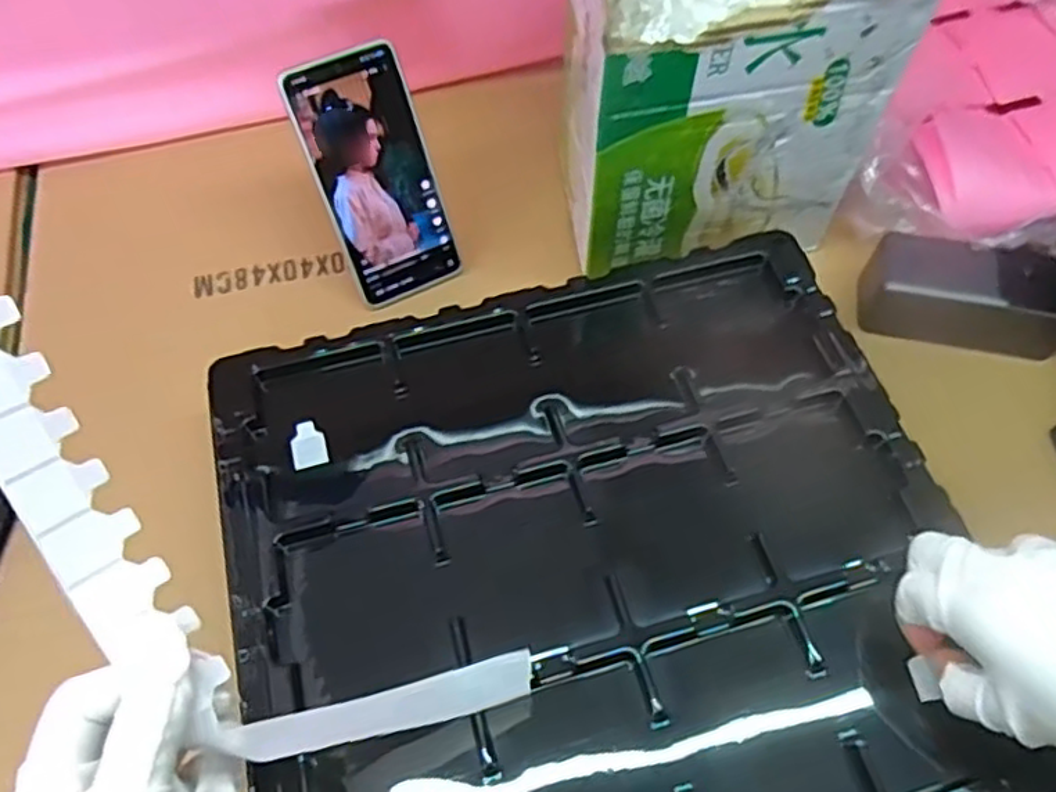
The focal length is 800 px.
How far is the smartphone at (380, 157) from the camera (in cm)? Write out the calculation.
Opposite edges: (332, 55), (421, 290)
Real size parallel to the image plane ≈ 17.1 cm
Size in pixels = √((421 − 332)² + (290 − 55)²) = 251 px
Depth = focal length × real size / size in pixels = 800 × 17.1 / 251 = 54.5 cm
